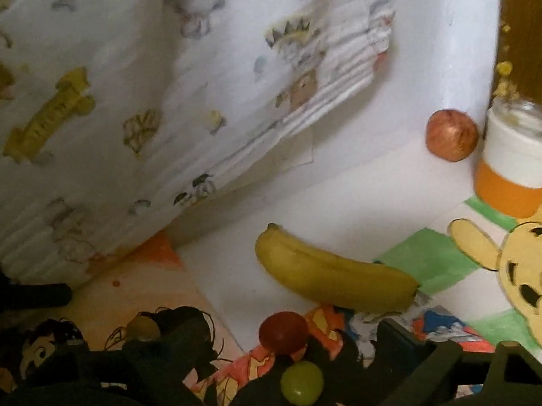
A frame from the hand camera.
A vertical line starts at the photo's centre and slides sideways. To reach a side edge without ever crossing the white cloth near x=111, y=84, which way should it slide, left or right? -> Right.
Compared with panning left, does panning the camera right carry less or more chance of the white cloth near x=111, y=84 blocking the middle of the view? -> Less.
